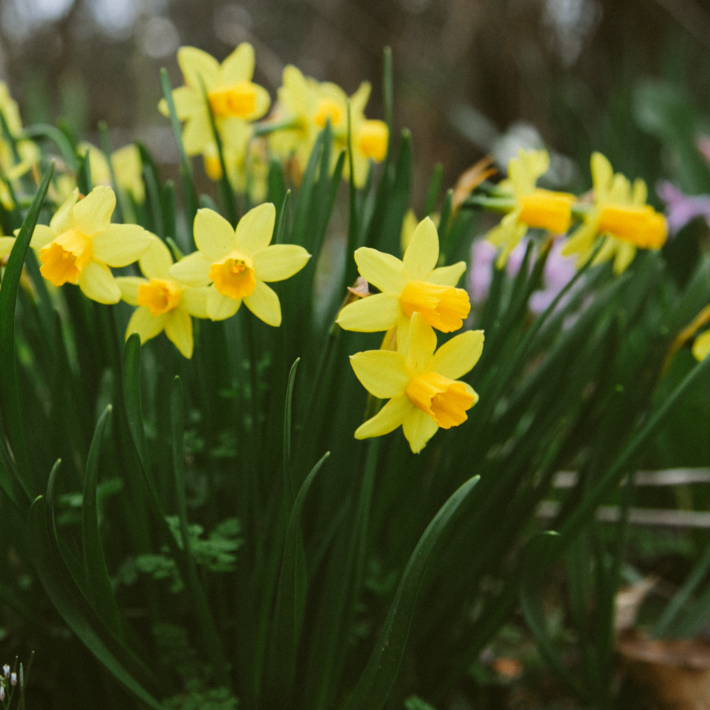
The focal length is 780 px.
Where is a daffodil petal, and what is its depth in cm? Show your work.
Location: (121, 244)
Opposite edges: (93, 251), (156, 236)
Apparent size = √((156 - 93)² + (251 - 236)²) = 65 px
Real size ≈ 2.7 cm
Distance = focal length × real size / apparent size = 780 × 2.7 / 65 = 32.4 cm
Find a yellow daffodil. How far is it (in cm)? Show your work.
Location: (240, 263)
Opposite edges: (196, 247), (286, 278)
Apparent size = √((286 - 196)² + (278 - 247)²) = 95 px
Real size ≈ 3.9 cm
Distance = focal length × real size / apparent size = 780 × 3.9 / 95 = 32.0 cm
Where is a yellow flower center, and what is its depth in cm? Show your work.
Location: (435, 305)
Opposite edges: (400, 293), (469, 314)
Apparent size = √((469 - 400)² + (314 - 293)²) = 72 px
Real size ≈ 2.8 cm
Distance = focal length × real size / apparent size = 780 × 2.8 / 72 = 30.3 cm
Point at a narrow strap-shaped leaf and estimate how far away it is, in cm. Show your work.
Location: (9, 332)
Opposite edges: (19, 475), (49, 164)
Apparent size = √((49 - 19)² + (475 - 164)²) = 312 px
Real size ≈ 12.9 cm
Distance = focal length × real size / apparent size = 780 × 12.9 / 312 = 32.2 cm
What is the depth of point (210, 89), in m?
0.439
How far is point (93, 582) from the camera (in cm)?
33.4
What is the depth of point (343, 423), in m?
0.405
